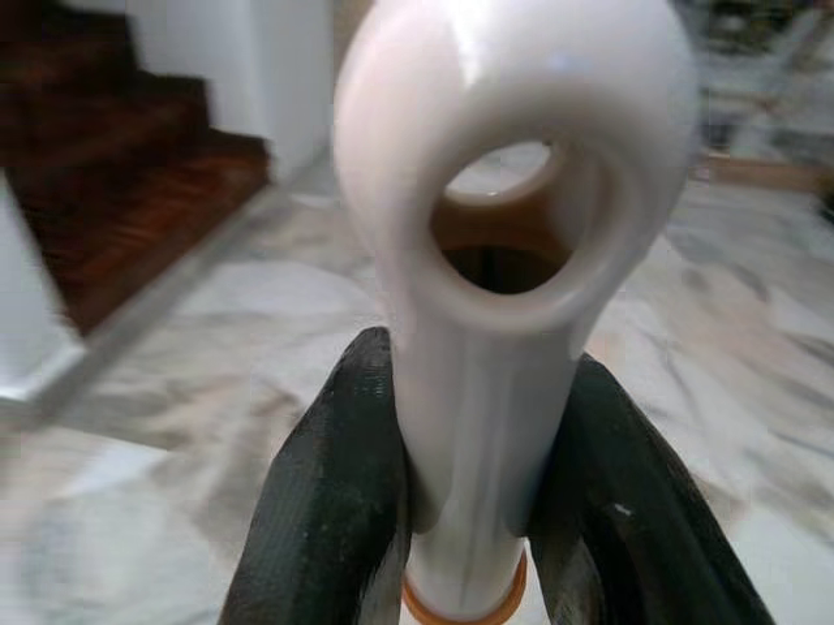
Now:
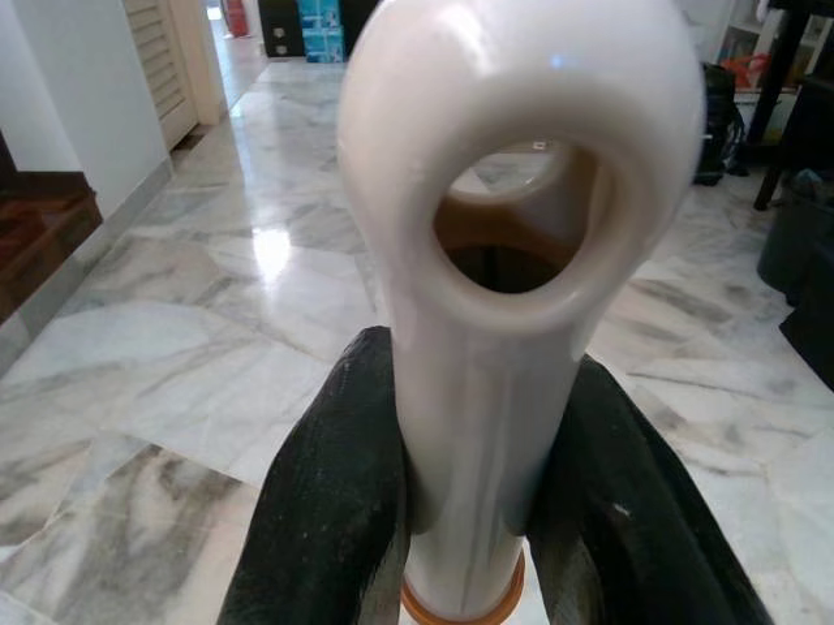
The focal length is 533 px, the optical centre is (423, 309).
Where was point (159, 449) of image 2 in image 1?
[290, 398]
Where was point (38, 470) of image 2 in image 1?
[194, 393]
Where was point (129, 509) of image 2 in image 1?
[260, 444]
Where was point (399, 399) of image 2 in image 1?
on the gripper
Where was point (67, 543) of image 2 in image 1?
[209, 462]
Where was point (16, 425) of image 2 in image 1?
[181, 349]
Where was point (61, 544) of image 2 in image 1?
[206, 462]
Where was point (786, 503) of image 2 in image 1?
out of view
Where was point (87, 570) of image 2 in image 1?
[222, 490]
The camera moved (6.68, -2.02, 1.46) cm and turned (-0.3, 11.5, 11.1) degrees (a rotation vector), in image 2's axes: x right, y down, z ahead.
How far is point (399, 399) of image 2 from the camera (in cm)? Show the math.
Match in image 1: it moves with the camera, so can't triangulate
Depth by eye ~ 6.6 cm
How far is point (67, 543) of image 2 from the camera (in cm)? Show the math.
Match in image 1: (209, 462)
Lens distortion: small
Without the rotation = (209, 462) rotated by (0.3, -11.5, -11.1) degrees = (112, 528)
Shift in x = 112 - 67 = 45 px
Pixels from centre = 112 - 423 = -311 px
Depth = (focal length * move right - pixels from centre * move ahead) / shift = (533 * 6.68 - (-311) * 1.46) / 45 = (3560.44 - (-454.06)) / 45 = 4014.5 / 45 = 89.2 cm
